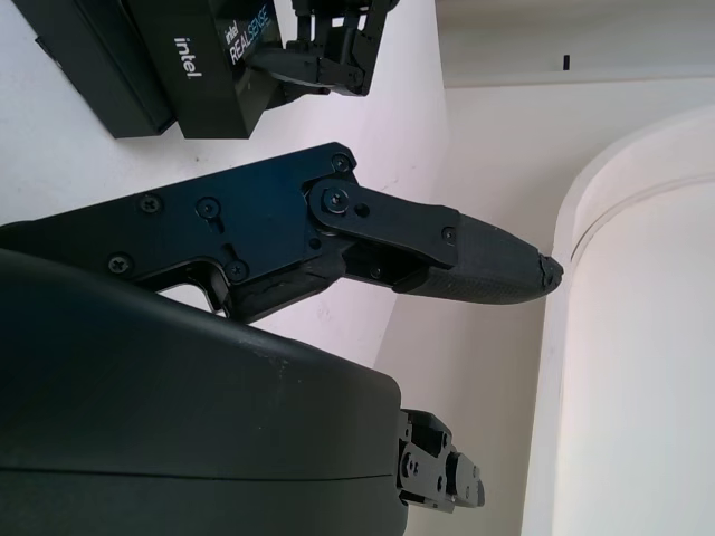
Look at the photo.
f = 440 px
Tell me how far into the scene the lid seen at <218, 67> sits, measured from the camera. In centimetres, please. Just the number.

22.7

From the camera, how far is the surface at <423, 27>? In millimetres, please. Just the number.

744

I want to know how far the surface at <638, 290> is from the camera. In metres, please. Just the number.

0.807

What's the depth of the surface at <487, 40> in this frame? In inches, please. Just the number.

52.4

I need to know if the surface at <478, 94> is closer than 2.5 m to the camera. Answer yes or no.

Yes

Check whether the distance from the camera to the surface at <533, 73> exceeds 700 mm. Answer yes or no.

Yes

